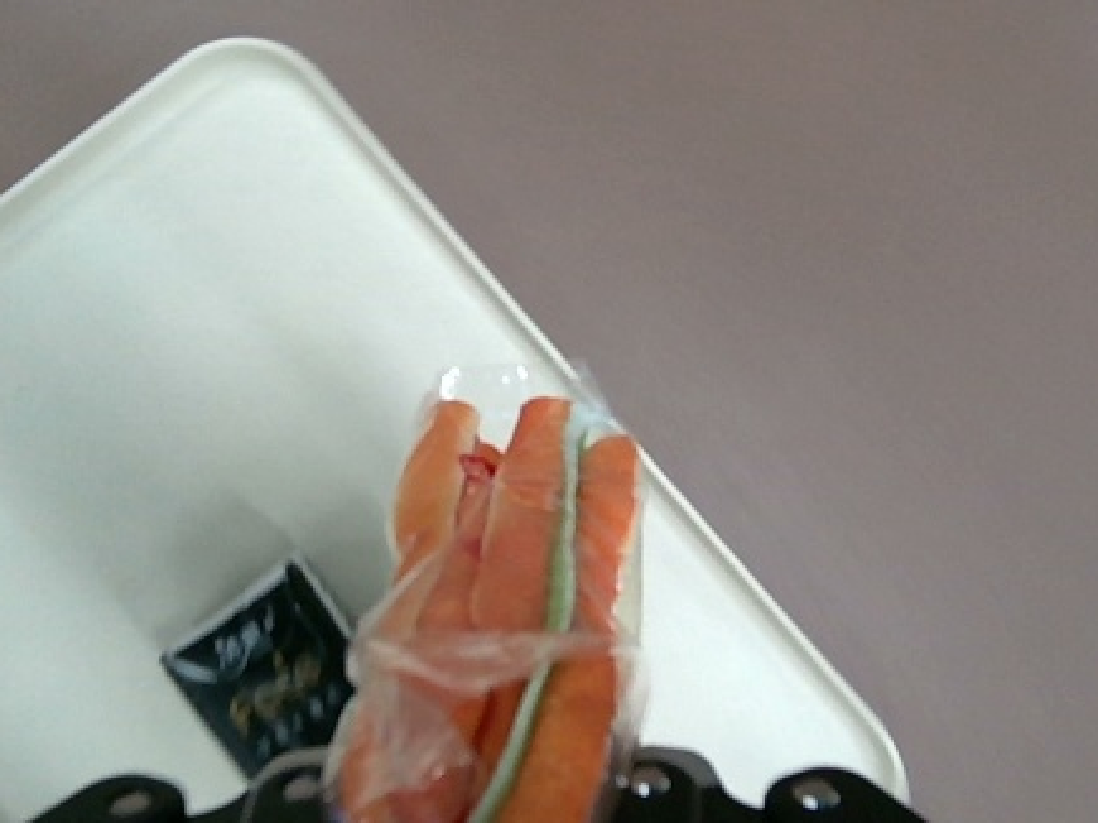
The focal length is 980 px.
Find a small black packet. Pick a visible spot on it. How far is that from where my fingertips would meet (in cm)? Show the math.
Where the fingertips would meet: at (510, 699), depth ~ 15.5 cm
Small black packet: at (261, 665), depth ~ 31.9 cm
Forward = object depth - fingertip depth = 31.9 - 15.5 = 16.4 cm
Right of the fingertips ~ -9.2 cm
Down from the fingertips ~ 4.6 cm
Total distance = sqrt(forward**2 + right**2 + down**2) = sqrt(16.4**2 + (-9.2)**2 + 4.6**2) = 19.4 cm
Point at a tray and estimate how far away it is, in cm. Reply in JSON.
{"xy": [82, 415], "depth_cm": 34.7}
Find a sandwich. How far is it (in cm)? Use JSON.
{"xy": [498, 645], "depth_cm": 11.7}
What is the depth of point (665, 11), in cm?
38.2
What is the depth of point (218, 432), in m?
0.350
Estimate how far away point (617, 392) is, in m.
0.364
